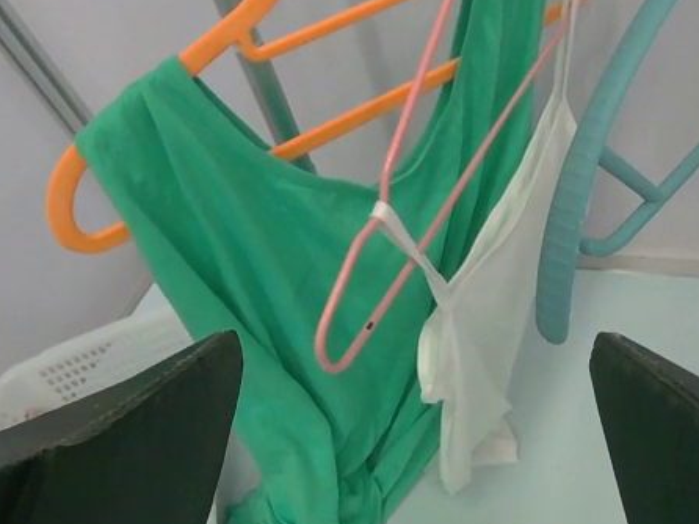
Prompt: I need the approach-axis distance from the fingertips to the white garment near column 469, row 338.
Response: 5.6 in or so.

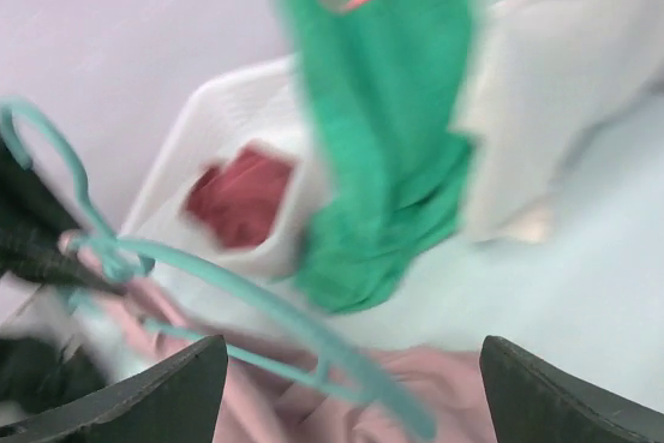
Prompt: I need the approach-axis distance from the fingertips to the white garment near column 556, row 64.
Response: 10.1 in or so.

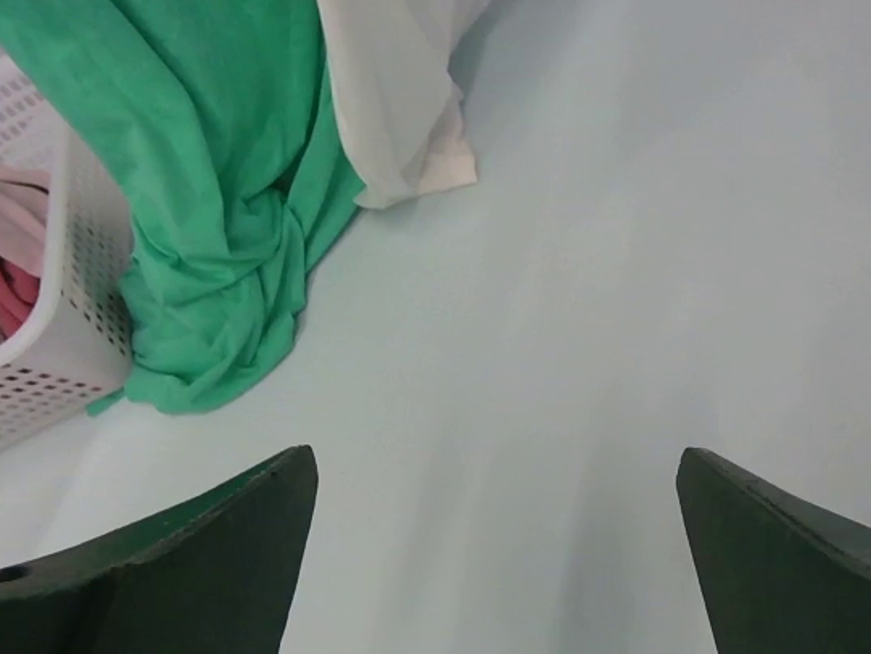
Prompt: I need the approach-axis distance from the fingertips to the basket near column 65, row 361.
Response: 7.4 in or so.

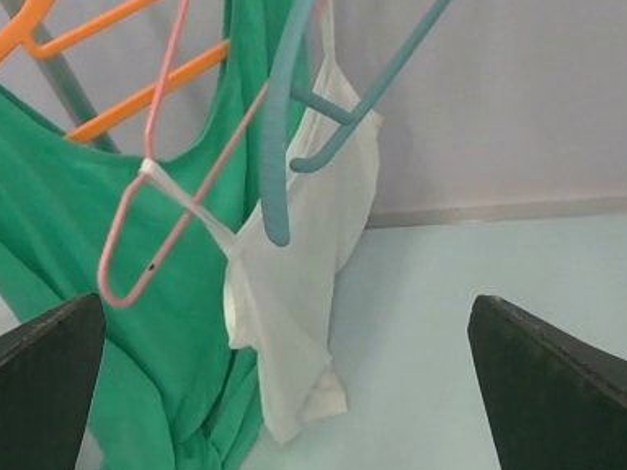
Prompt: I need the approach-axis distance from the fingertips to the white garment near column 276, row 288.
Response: 7.6 in or so.

